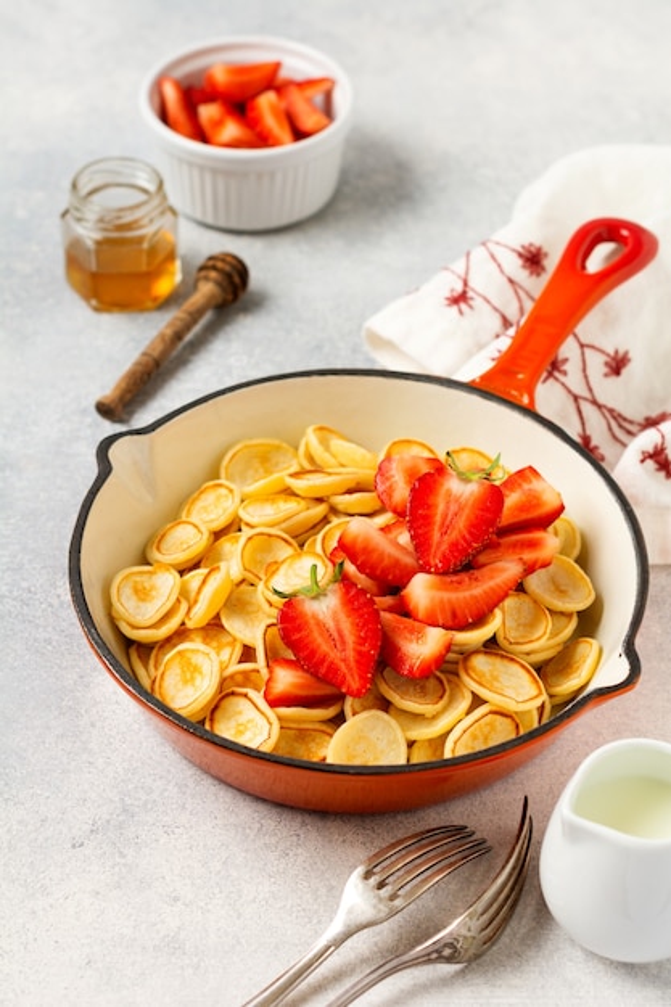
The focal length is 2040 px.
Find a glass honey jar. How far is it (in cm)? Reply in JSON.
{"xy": [119, 237], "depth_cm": 86.1}
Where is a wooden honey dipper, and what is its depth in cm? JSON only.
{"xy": [177, 328], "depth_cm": 85.2}
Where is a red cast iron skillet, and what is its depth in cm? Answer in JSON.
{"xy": [359, 407], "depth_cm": 76.6}
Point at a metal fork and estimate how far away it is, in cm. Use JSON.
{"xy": [382, 893], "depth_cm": 63.8}
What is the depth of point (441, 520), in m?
0.688
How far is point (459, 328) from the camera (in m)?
0.846
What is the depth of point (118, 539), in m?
0.721
